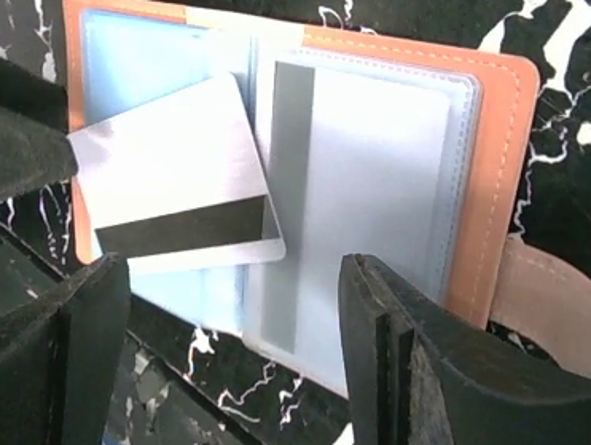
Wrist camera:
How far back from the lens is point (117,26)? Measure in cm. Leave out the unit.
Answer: 19.2
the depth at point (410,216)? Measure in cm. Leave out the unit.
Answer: 15.2
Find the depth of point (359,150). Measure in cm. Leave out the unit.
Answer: 15.5
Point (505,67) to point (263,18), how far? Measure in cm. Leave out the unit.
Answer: 6.8
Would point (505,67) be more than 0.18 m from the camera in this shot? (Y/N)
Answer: N
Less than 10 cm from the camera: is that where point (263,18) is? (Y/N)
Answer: N
